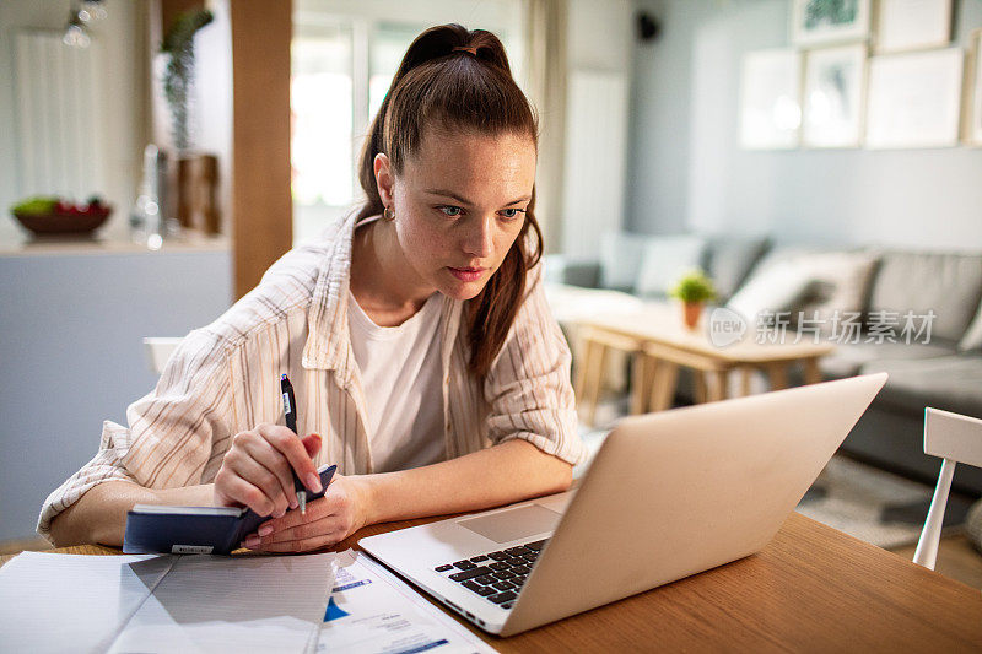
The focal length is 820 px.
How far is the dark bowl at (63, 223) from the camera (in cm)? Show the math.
Endpoints: (14, 219), (113, 213)
Actual size ≈ 29.5 cm
Apparent size = √((113 - 14)² + (219 - 213)²) = 99 px
Distance from the camera = focal length × actual size / apparent size = 820 × 29.5 / 99 = 244.3 cm
